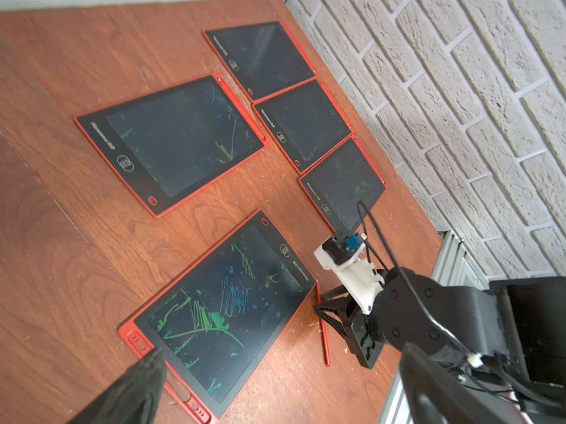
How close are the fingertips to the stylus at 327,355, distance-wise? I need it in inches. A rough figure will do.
12 inches.
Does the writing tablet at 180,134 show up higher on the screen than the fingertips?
Yes.
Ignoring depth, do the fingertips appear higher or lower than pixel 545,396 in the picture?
Higher.
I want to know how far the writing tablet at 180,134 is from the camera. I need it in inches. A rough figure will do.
13 inches.
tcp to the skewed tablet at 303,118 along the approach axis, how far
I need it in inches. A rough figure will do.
17 inches.
